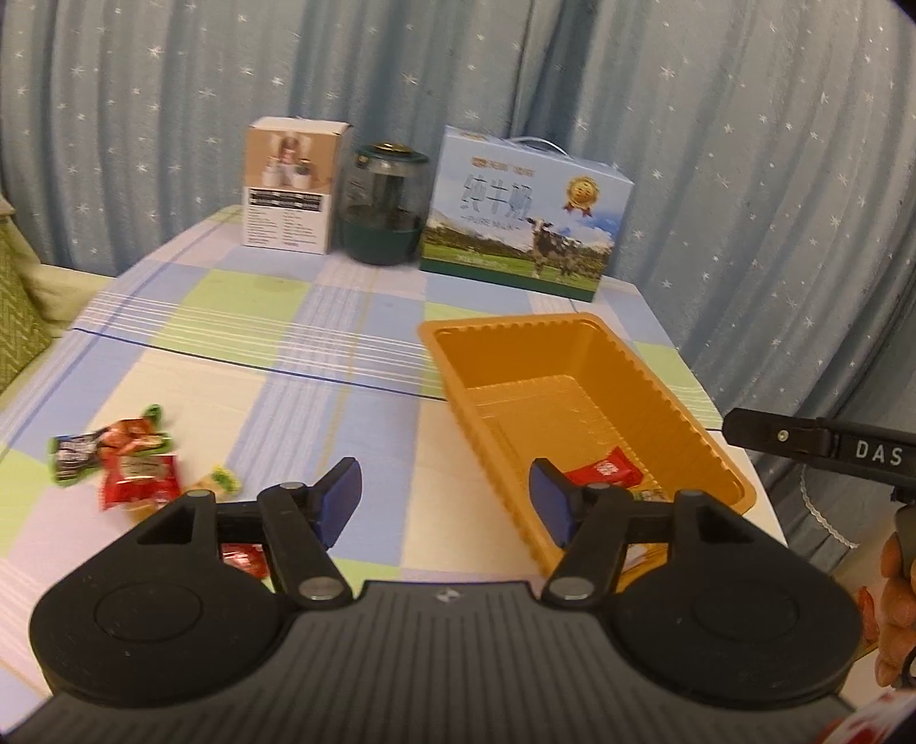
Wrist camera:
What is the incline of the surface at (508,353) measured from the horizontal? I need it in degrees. 76
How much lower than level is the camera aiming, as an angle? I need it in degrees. 38
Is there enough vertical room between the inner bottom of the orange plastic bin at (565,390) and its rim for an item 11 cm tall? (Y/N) N
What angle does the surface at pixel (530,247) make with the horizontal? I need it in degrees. 87
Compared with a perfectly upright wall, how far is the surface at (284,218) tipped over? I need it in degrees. 3
